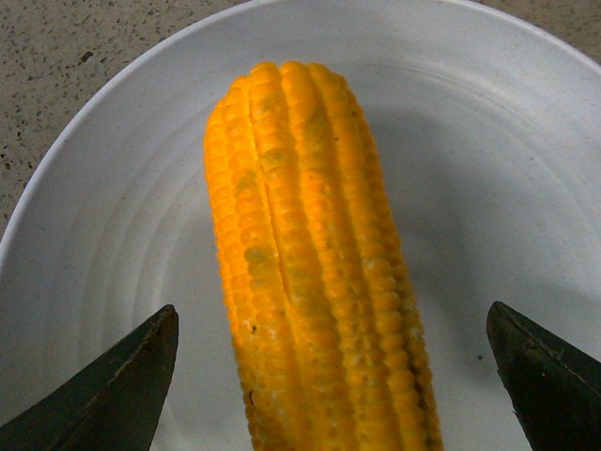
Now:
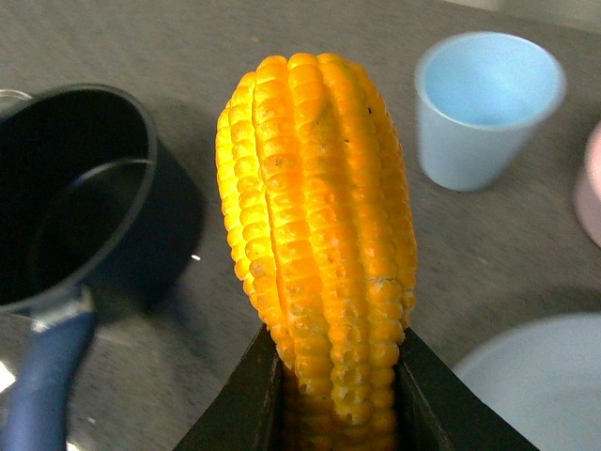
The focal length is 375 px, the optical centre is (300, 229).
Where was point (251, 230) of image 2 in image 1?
moved
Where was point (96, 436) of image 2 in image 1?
out of view
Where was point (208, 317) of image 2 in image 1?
out of view
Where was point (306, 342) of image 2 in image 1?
moved
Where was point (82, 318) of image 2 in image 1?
out of view
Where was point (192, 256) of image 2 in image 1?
out of view
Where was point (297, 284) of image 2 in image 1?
moved
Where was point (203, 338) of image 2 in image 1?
out of view
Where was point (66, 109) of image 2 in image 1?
out of view
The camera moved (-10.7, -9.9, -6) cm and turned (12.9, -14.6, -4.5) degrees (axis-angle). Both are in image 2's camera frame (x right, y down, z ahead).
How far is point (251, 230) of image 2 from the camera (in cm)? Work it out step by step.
Match in image 1: it moved, so can't triangulate
Depth by eye ≈ 8.0 cm
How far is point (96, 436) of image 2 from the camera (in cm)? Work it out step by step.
Match in image 1: out of view, so can't triangulate
Depth by eye ≈ 24.7 cm
